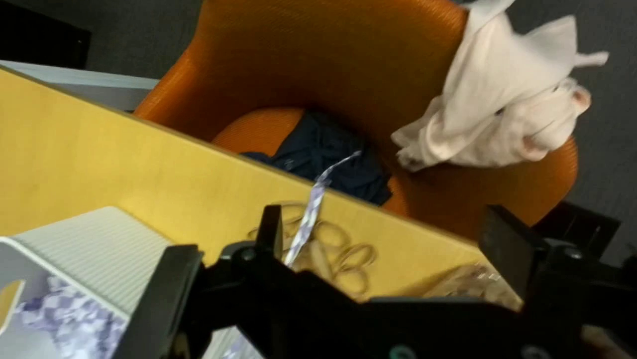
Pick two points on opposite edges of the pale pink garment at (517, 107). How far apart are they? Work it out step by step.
Real size ≈ 13.5 cm
Edges: (449, 69), (568, 137)
Size in pixels = √((568 − 449)² + (137 − 69)²) = 137 px
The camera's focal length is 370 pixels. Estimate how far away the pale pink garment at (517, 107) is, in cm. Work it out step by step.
Distance from the camera = focal length × real size / size in pixels = 370 × 13.5 / 137 = 36.5 cm
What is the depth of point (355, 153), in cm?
68.9
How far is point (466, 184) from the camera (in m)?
0.52
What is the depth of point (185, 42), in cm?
123.6
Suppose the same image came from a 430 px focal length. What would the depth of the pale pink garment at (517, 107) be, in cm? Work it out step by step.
Distance from the camera = focal length × real size / size in pixels = 430 × 13.5 / 137 = 42.4 cm
